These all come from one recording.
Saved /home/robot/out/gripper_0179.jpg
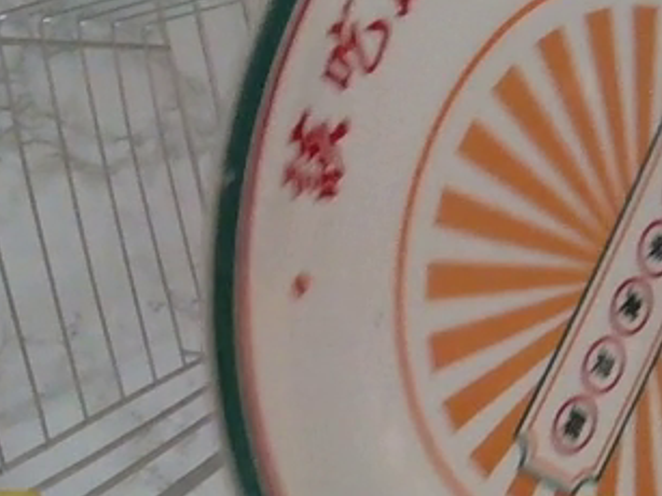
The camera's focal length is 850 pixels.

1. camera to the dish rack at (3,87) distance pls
Approx. 44 cm
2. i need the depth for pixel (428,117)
Approx. 14 cm
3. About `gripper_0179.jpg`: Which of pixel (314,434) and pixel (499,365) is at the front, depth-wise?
Pixel (314,434)
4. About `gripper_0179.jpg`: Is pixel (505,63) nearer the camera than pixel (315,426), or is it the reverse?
Pixel (315,426)
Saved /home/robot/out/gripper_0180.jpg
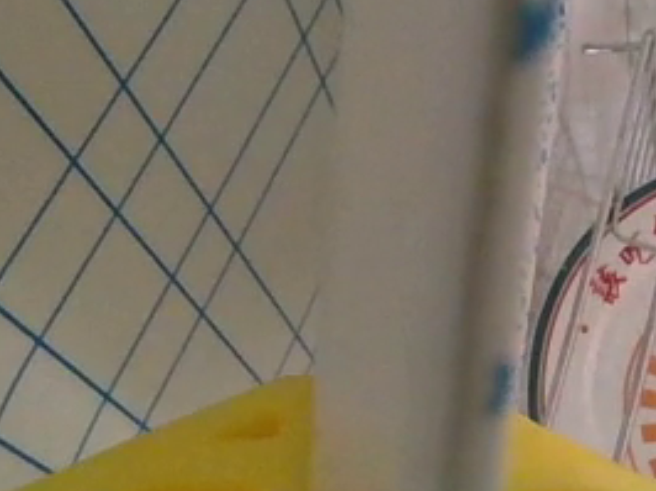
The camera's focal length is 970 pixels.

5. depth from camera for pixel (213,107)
Approx. 15 cm
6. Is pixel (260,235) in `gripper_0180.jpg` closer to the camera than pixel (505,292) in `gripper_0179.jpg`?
No
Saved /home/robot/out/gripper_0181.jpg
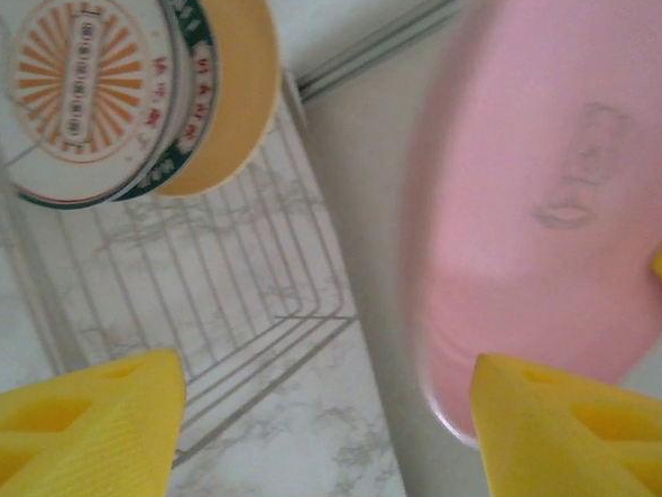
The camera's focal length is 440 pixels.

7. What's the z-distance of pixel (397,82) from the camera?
Approx. 68 cm
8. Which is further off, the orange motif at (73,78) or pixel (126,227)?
Pixel (126,227)
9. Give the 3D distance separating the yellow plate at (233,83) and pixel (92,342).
Approx. 23 cm
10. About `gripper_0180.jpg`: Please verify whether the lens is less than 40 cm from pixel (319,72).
Yes
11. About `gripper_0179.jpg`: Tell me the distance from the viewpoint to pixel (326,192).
Approx. 12 cm
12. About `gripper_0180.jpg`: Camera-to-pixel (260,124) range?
Approx. 17 cm
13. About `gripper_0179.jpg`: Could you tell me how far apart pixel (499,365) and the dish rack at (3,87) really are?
Approx. 36 cm
